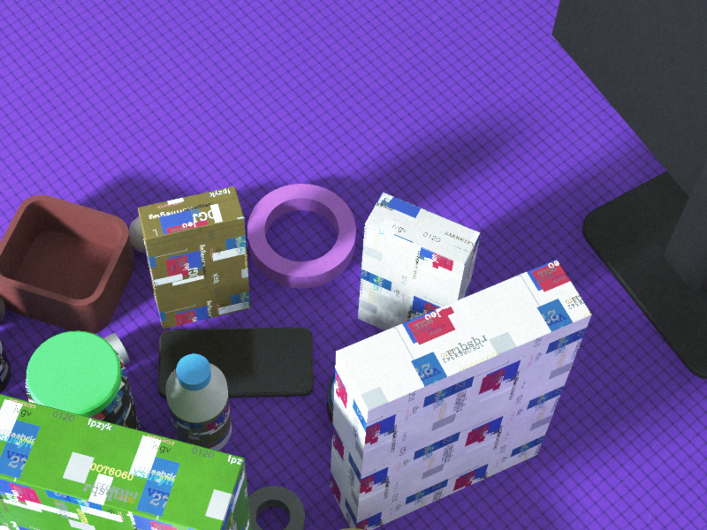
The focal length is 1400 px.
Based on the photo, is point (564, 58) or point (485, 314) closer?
point (485, 314)

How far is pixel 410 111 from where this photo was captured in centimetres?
153.7

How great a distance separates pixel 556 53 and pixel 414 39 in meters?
0.161

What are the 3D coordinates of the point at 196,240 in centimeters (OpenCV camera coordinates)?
(-14.2, -2.2, 126.8)

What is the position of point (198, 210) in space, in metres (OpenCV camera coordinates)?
(-0.139, -0.049, 1.258)

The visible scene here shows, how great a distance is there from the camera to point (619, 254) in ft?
4.735

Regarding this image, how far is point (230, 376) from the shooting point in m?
1.363

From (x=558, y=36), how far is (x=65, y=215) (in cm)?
54.7

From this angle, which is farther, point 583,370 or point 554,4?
point 554,4

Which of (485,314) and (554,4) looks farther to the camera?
(554,4)

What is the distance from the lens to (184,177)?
58.45 inches

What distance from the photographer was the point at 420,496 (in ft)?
4.205

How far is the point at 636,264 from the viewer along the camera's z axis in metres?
1.438

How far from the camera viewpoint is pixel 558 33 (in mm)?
1480

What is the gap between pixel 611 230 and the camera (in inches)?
57.39

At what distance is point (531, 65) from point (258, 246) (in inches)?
15.42

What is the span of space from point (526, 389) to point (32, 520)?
1.357 feet
